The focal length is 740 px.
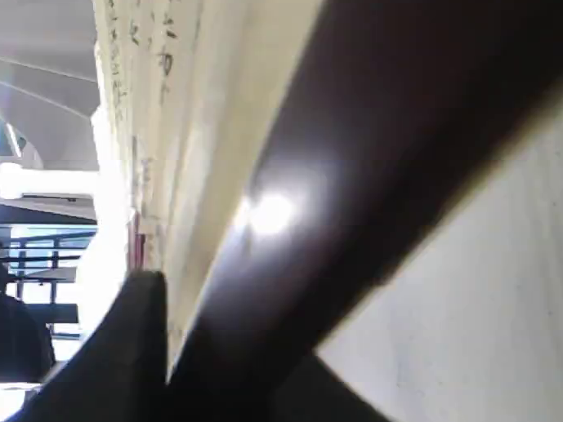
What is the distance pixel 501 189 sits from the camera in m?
0.422

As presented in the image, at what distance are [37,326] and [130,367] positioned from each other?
3695mm

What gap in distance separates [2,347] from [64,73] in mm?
1941

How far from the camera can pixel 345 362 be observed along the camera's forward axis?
71.4 centimetres

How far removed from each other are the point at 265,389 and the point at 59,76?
2075mm

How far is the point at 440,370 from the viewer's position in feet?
1.677

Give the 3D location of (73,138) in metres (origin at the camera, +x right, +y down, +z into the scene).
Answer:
(-0.663, -0.230, 2.317)

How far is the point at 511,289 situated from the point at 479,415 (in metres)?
0.090

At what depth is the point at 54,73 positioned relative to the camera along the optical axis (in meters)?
2.010

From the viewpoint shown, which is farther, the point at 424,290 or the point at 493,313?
the point at 424,290

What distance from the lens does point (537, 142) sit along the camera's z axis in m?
0.385

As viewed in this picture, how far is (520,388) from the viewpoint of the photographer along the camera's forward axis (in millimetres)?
415

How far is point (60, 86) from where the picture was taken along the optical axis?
6.791 ft

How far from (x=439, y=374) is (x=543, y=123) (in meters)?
0.201

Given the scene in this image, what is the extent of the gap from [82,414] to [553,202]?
0.334 m

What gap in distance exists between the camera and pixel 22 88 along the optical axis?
81.44 inches

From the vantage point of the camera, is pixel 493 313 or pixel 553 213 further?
pixel 493 313

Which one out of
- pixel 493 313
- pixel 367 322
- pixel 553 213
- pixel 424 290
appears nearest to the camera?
pixel 553 213

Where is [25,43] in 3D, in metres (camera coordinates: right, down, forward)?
(-0.666, -0.436, 1.869)

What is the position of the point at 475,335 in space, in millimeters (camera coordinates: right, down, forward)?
(111, 71, 459)

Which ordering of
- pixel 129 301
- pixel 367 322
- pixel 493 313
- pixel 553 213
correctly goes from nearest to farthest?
1. pixel 129 301
2. pixel 553 213
3. pixel 493 313
4. pixel 367 322

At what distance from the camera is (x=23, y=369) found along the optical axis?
346.5 cm
